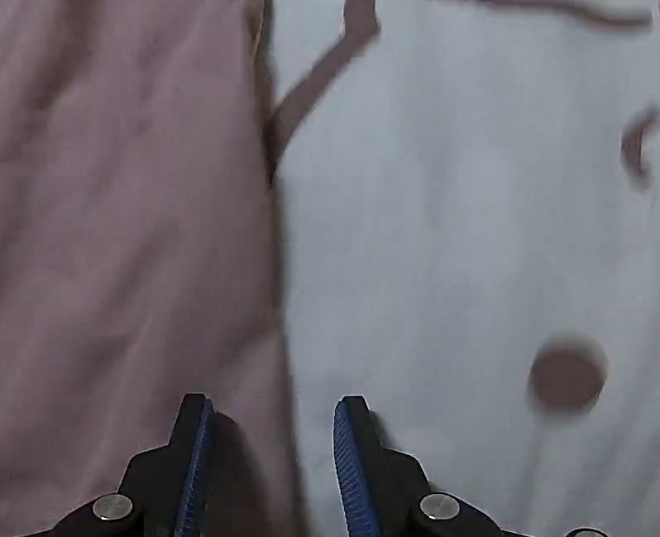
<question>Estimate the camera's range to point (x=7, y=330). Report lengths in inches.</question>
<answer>I'd say 6.5 in.</answer>
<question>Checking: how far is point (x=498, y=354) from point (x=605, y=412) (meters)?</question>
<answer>Roughly 0.035 m in a straight line.</answer>
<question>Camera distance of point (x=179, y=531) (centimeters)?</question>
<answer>Approximately 7.4 cm.</answer>
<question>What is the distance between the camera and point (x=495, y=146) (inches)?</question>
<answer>Roughly 5.9 in.</answer>
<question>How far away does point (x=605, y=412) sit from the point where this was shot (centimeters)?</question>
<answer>About 12.1 cm.</answer>
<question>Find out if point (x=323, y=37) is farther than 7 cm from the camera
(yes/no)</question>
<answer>Yes.</answer>
